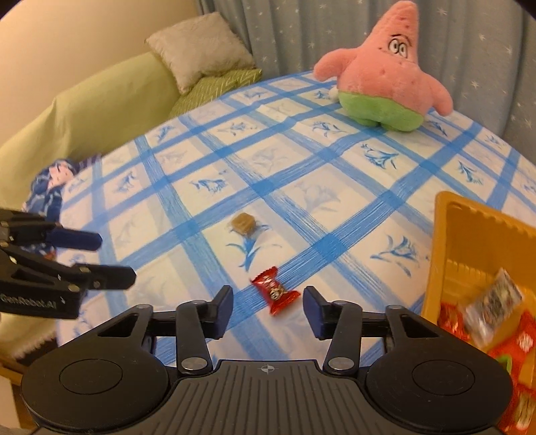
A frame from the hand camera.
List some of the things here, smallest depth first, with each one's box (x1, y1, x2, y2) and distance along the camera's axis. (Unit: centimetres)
red wrapped candy: [438, 302, 470, 341], 15.9 cm
red wrapped candy: [252, 266, 300, 315], 20.9 cm
small brown cube: [231, 212, 257, 237], 26.9 cm
pink starfish plush toy: [314, 0, 453, 132], 29.7 cm
blue patterned fabric: [58, 73, 536, 361], 32.6 cm
green striped pillow: [169, 69, 262, 118], 91.0 cm
beige pillow: [146, 12, 254, 93], 92.6 cm
light green sofa: [0, 53, 179, 208], 95.3 cm

